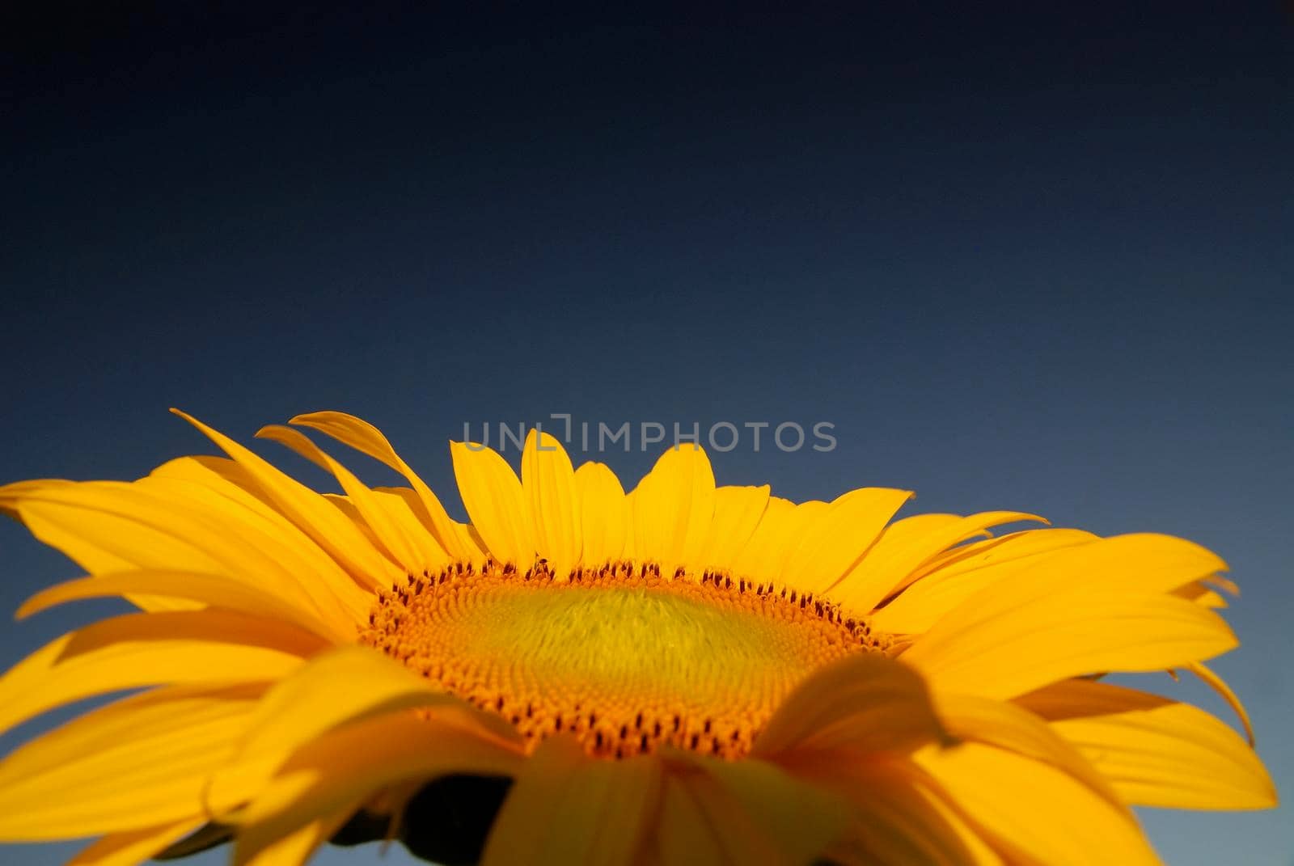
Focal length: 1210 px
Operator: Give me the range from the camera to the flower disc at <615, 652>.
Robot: It's 29.0 centimeters away.
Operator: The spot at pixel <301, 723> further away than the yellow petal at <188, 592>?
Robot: nope
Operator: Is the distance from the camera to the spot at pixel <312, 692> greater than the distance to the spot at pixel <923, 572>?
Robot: nope
